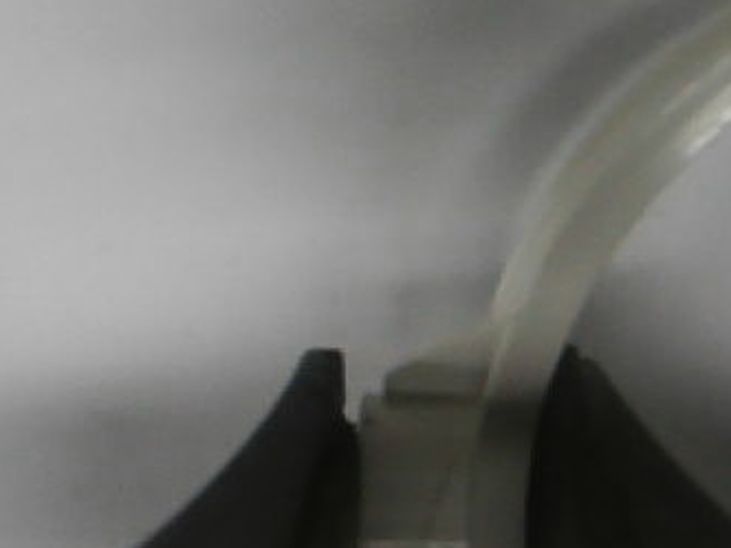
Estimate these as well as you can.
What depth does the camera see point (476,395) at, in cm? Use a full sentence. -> The camera sees point (476,395) at a depth of 12.1 cm.
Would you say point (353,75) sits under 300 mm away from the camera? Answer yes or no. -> yes
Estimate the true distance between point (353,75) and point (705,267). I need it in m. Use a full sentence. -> The Euclidean distance from point (353,75) to point (705,267) measures 0.057 m.
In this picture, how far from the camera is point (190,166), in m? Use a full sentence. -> Point (190,166) appears at a camera distance of 0.150 m.
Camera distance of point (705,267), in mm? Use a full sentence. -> Point (705,267) lies at roughly 151 mm from the camera.
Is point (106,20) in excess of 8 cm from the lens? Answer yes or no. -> yes
